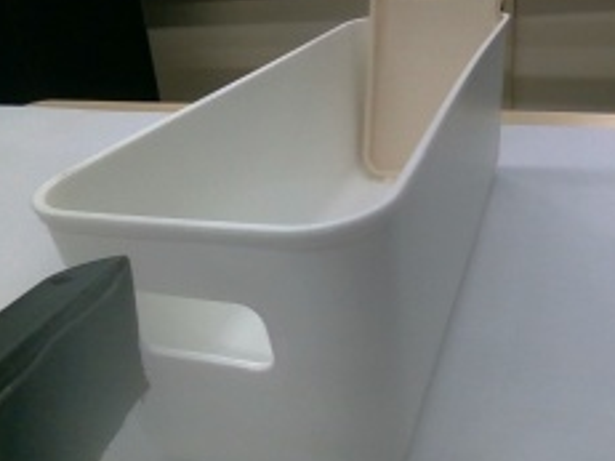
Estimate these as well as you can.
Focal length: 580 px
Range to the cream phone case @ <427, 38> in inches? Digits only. 13.5
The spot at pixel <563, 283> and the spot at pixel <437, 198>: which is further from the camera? spot at pixel <563, 283>
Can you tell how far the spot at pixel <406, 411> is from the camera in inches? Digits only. 6.5
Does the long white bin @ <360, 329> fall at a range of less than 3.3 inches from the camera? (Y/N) N
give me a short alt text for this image a gripper's view of a long white bin with a flat beige item standing inside.
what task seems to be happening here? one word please storing
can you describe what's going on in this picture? a long white plastic bin with rounded corners and a handle slot sits on a pale surface. a flat beige piece with rounded corners stands upright inside it toward the far end. a dark gripper finger pokes in at the lower left, and the background has a dark area and some beige panels.
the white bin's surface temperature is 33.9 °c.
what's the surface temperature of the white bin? 33.9 °c
